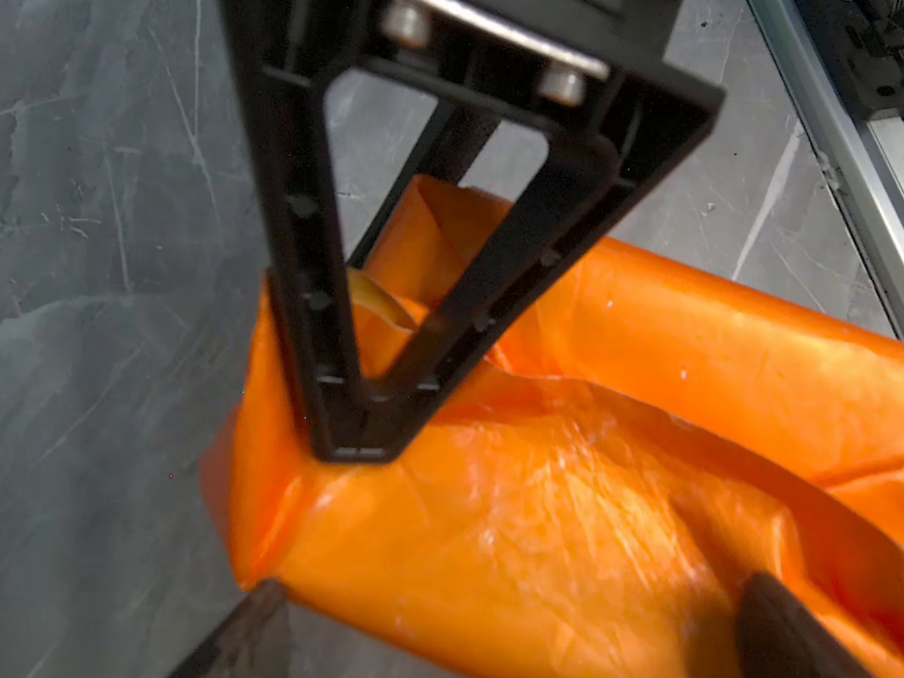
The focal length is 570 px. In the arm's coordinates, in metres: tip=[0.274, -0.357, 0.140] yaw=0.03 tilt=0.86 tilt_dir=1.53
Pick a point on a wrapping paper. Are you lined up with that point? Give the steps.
Wrapping paper: pixel (686, 437)
Going straight down, the gripper lands at: (521, 592)
Offset right in the image ≈ 0.033 m
Offset up in the image ≈ 0.025 m
Image right, in the arm's axes = (cos(yaw), sin(yaw)) = (cos(0.03), sin(0.03)) = (1.000, 0.030)
Image up, in the arm's axes = (-sin(yaw), cos(yaw)) = (-0.030, 1.000)
Move = offset right * image right + offset up * image up = 0.033 * (1.000, 0.030) + 0.025 * (-0.030, 1.000) = (0.032, 0.026) m
Goal = tip + move = (0.274, -0.357) + (0.032, 0.026) = (0.306, -0.331) m
Length of the move = sqrt(0.032^2 + 0.026^2) = 0.041 m
Lined up (within 0.02 m)? 0.041 >= 0.02, so no
